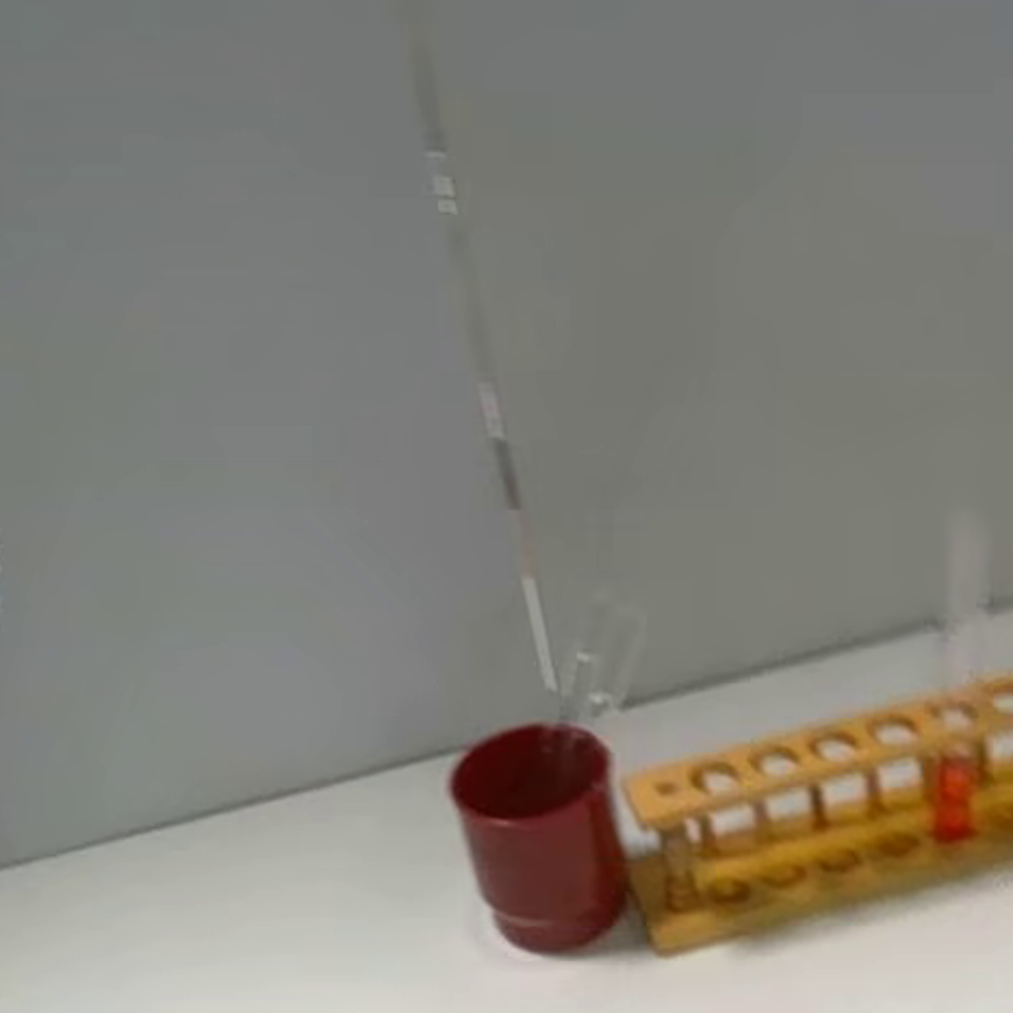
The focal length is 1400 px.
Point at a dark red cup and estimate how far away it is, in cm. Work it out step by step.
Position in the image: (539, 892)
Edge pixels: (522, 727), (555, 949)
Size in pixels = sqrt((555 - 522)**2 + (949 - 727)**2) = 224 px
True size ~ 11.1 cm
Distance from the camera = focal length * true size / size in pixels = 1400 * 11.1 / 224 = 69.4 cm
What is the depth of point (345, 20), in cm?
67.1
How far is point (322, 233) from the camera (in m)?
0.72
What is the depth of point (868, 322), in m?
0.77
